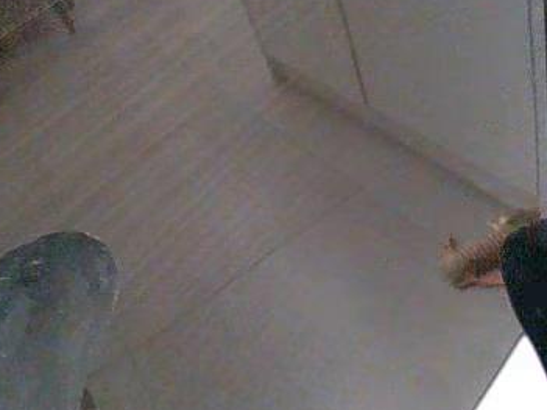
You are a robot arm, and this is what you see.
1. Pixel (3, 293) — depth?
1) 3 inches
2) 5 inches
1
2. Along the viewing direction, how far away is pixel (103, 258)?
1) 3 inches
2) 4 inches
2
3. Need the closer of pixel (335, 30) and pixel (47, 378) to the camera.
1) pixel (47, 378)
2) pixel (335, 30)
1
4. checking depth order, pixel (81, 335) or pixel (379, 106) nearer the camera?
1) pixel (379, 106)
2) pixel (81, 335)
2
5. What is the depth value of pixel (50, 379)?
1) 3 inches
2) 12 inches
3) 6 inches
1
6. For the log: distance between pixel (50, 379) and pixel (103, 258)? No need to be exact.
1 inch
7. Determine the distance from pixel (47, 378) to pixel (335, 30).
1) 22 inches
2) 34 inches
2
